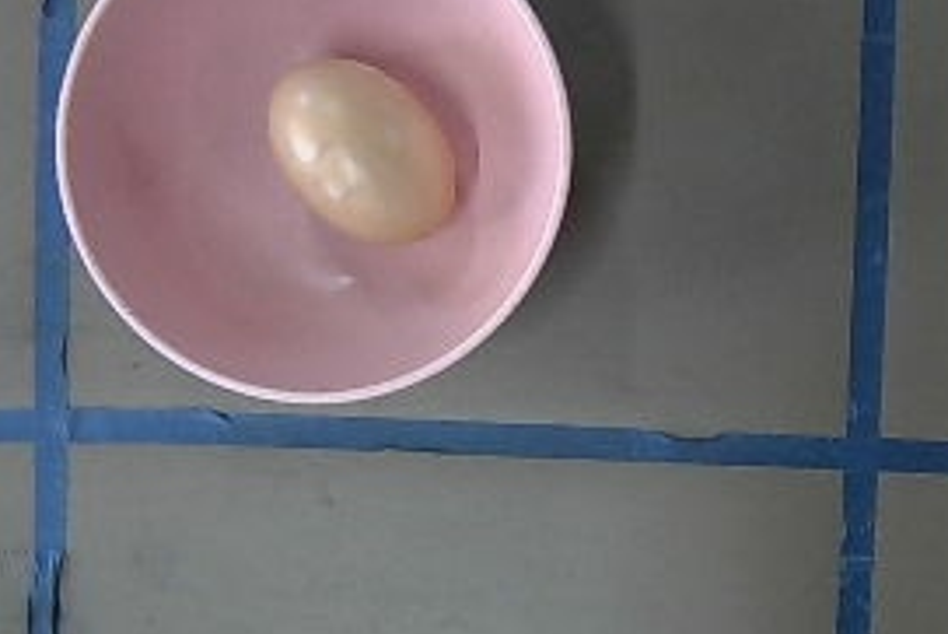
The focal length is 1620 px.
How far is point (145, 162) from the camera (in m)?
0.448
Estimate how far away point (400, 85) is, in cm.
46.7
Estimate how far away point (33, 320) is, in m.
0.479
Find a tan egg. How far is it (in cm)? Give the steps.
Position in the image: (358, 141)
Endpoints: (285, 74), (436, 225)
Apparent span = sqrt((436 - 285)^2 + (225 - 74)^2) = 214 px
Real span: about 5.9 cm
Depth = focal length * real span / apparent span = 1620 * 5.9 / 214 = 44.7 cm
